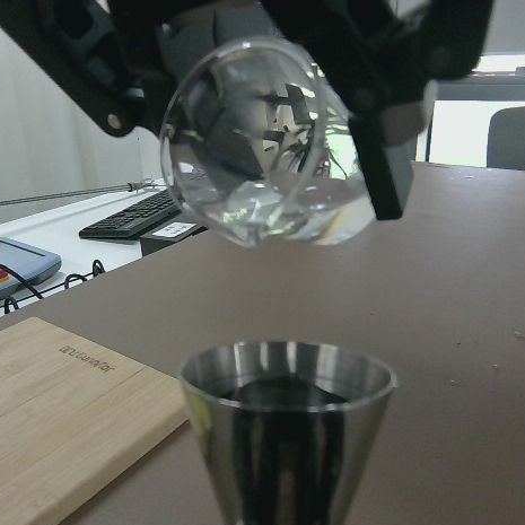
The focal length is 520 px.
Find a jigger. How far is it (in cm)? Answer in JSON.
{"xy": [286, 414], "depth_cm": 9.4}
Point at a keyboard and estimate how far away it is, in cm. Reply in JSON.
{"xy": [148, 213], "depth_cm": 122.2}
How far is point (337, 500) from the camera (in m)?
0.107
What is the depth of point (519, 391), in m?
0.432
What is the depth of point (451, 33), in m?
0.105
